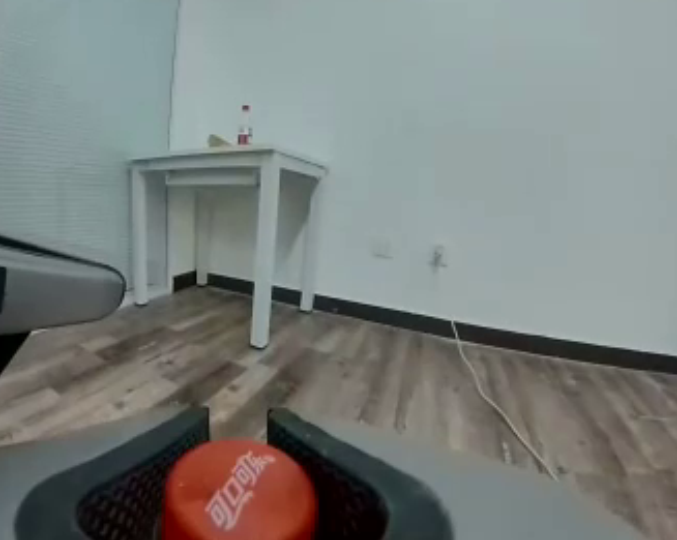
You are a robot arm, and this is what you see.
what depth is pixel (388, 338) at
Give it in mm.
1414 mm
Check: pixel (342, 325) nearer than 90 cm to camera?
no
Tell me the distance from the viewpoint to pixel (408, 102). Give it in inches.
53.1 in
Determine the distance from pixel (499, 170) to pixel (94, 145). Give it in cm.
175.3 cm
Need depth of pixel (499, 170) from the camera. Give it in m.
1.312 m
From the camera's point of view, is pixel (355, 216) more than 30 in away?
yes
